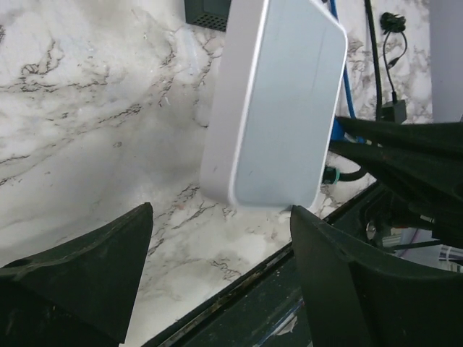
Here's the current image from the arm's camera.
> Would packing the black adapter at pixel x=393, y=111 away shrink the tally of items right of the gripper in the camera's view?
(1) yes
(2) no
1
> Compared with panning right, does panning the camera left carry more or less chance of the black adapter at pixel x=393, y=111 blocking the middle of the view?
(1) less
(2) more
1
